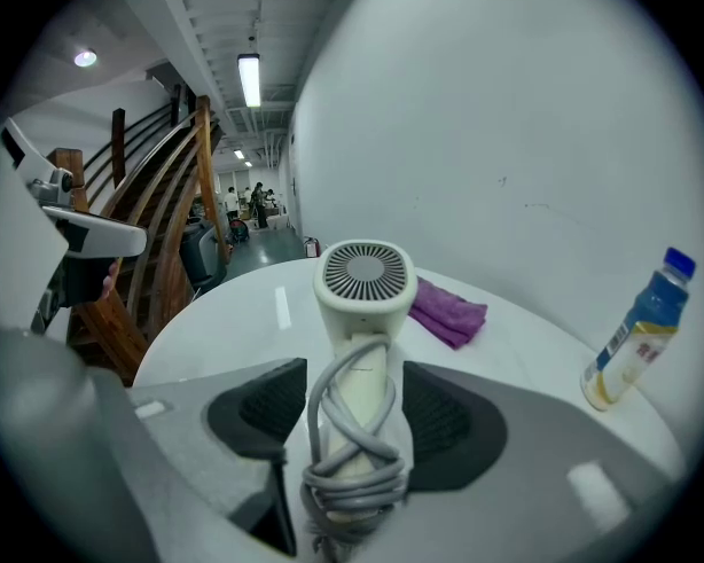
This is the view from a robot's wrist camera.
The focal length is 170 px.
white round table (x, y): (253, 317)
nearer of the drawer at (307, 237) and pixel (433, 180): Drawer not found.
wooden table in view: N.
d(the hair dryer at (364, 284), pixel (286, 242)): 132.0 in.
